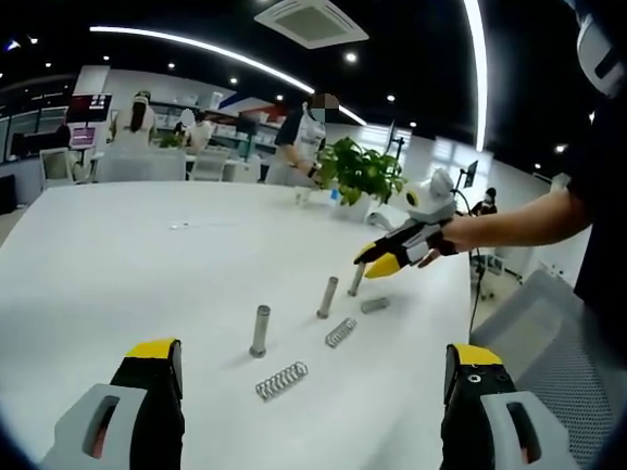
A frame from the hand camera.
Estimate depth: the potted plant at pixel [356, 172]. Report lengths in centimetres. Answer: Approximately 86.5 cm.
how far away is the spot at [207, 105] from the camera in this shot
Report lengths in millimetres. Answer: About 4131 mm.
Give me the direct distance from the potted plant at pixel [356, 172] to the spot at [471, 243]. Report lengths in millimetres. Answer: Roughly 622 mm in a straight line.
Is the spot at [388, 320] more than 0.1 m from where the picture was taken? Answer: Yes
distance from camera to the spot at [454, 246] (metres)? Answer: I'd say 0.324 m.
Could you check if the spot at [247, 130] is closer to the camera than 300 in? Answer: Yes
